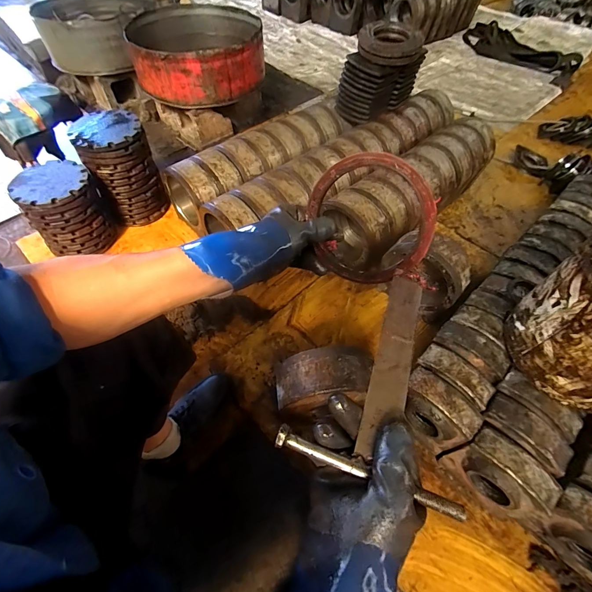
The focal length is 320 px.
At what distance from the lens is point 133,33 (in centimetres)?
142.7

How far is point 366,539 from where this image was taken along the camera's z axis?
218 millimetres

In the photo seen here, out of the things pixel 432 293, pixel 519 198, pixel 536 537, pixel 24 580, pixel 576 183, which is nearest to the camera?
pixel 24 580

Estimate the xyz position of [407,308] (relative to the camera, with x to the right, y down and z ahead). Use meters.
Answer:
(0.124, 0.014, 0.362)

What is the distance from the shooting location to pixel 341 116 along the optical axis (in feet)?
4.093

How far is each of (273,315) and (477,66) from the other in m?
2.200

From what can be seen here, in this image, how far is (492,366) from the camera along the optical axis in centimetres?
72.6

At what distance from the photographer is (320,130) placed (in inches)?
49.38

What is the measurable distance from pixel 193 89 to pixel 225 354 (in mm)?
1076

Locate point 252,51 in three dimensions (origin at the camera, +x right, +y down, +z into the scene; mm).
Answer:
(-175, -989, 1296)

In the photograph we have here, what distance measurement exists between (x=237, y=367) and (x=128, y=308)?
0.569 meters

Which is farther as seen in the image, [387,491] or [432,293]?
[432,293]

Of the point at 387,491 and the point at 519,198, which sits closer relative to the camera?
the point at 387,491

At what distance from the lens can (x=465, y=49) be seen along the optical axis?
2183mm

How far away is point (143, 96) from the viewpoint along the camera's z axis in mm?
1613

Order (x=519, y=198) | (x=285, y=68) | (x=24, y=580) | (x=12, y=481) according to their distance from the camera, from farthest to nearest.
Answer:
(x=285, y=68) > (x=519, y=198) > (x=12, y=481) > (x=24, y=580)

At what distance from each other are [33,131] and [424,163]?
1306 millimetres

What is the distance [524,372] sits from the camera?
691mm

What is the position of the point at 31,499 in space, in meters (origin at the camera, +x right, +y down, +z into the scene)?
(-0.215, 0.166, 0.262)

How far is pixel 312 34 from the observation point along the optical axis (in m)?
2.304

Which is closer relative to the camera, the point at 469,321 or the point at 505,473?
the point at 505,473

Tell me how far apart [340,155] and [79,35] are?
1272 millimetres

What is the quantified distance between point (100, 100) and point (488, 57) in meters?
2.374
